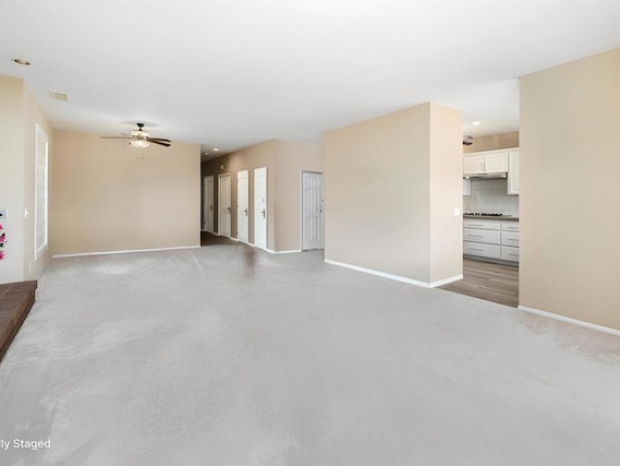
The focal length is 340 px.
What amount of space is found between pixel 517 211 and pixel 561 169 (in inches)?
147

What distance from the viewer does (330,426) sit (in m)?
1.81

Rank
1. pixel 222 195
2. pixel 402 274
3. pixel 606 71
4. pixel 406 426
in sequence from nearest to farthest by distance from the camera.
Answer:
pixel 406 426 < pixel 606 71 < pixel 402 274 < pixel 222 195

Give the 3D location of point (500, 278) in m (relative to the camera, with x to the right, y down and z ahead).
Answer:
(3.00, 0.72, 5.40)

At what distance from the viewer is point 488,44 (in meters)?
3.14

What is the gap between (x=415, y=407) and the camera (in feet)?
6.57

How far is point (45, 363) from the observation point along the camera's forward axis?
7.98 ft

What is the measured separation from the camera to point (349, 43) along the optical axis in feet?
10.2

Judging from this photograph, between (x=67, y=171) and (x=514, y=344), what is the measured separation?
26.9 ft

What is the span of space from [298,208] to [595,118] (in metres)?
5.63

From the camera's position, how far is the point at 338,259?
6.50 meters

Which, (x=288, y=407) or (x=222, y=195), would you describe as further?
(x=222, y=195)

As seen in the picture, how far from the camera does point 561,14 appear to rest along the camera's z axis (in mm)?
2659

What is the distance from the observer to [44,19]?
2.65 meters

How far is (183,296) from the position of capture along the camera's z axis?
4.26 meters

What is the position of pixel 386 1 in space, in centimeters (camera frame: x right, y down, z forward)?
(56, -170, 250)

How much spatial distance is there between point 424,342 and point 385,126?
12.1 feet

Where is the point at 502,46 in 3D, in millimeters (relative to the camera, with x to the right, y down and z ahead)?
(1785, -1729, 3184)

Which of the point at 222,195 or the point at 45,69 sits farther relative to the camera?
the point at 222,195

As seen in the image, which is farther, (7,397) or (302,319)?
(302,319)

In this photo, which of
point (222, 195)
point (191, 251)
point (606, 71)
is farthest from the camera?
point (222, 195)

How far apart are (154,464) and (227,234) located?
9.70 metres

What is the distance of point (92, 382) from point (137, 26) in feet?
9.19
